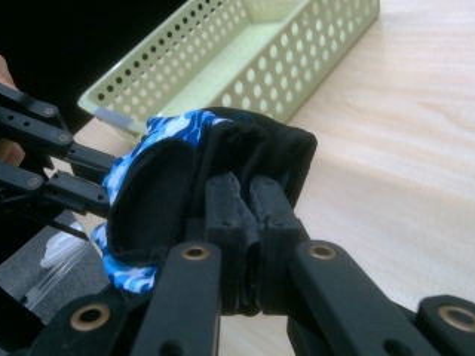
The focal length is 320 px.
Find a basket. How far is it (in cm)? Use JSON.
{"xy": [236, 54], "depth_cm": 43.5}
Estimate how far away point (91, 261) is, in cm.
138.2
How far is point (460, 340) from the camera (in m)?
0.05
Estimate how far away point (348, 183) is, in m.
0.23
